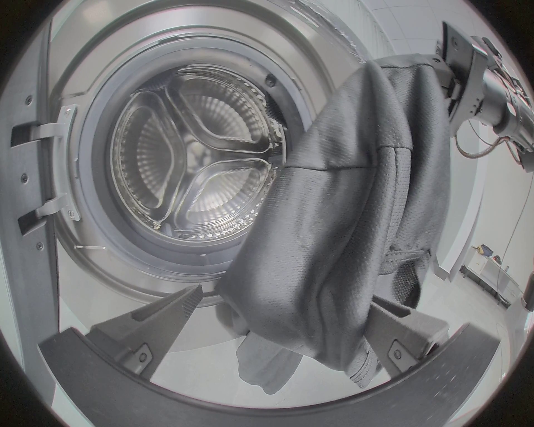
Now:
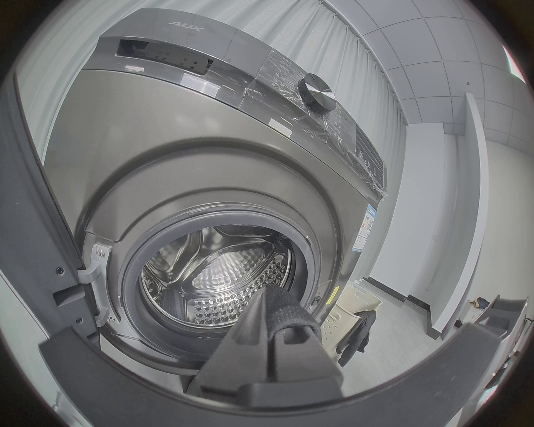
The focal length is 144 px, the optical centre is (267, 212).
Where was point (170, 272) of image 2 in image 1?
[161, 207]
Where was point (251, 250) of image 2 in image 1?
[244, 171]
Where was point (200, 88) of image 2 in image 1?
out of view
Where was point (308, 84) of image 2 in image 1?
out of view
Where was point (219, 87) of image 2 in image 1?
out of view
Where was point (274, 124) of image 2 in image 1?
out of view
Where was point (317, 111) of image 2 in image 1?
out of view
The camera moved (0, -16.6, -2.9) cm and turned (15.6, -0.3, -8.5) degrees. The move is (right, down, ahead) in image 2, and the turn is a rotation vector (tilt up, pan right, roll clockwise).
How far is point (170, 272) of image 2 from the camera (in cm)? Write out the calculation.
Match in image 1: (161, 207)
Lens distortion: too large to triangulate
Depth ~ 41.6 cm
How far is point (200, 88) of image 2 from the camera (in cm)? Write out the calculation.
Match in image 1: out of view, so can't triangulate
Depth ~ 10.9 cm
